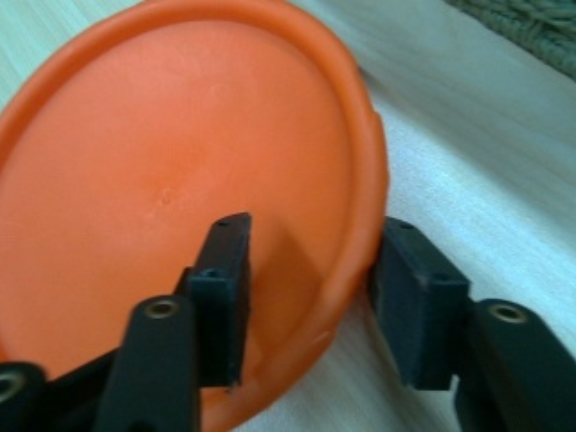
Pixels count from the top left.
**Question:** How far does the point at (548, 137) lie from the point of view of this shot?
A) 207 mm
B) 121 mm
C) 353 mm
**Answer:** B

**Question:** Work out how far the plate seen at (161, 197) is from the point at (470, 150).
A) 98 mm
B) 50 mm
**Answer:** A

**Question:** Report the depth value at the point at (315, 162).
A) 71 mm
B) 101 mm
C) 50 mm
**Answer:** B

